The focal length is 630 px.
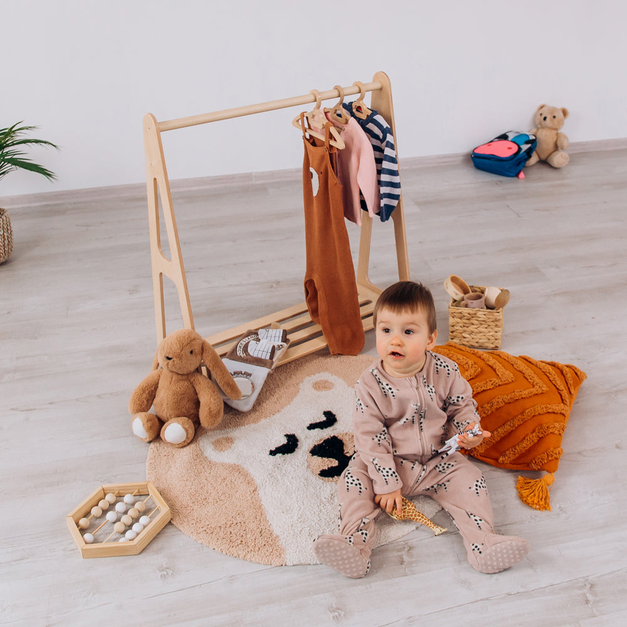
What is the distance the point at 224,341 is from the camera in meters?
2.01

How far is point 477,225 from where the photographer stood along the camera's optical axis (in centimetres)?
276

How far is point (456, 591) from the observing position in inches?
50.7

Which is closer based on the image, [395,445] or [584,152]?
[395,445]

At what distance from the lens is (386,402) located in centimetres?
141

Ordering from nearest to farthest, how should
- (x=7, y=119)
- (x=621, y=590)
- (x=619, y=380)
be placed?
(x=621, y=590)
(x=619, y=380)
(x=7, y=119)

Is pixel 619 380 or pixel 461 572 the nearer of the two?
pixel 461 572

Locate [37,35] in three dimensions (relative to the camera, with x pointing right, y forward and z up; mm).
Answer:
(-1206, 2734, 1214)

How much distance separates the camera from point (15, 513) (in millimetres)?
1495

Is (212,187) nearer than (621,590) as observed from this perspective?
No

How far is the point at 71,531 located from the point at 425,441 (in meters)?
0.84

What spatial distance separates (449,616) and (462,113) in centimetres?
262

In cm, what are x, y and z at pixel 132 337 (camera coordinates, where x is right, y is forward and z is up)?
(-61, 211, -8)

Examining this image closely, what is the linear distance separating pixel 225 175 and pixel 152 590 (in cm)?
226

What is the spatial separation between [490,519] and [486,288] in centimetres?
82

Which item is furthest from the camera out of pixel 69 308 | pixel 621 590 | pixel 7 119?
pixel 7 119

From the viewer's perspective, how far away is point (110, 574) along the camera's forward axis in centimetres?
135

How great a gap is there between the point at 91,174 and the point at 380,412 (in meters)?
2.24

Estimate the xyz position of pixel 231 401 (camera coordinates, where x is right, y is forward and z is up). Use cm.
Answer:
(-23, 175, -25)

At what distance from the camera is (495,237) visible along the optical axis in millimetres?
2658

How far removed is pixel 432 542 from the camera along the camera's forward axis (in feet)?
4.57

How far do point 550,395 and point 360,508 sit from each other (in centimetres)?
61

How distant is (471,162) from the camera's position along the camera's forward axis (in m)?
3.38
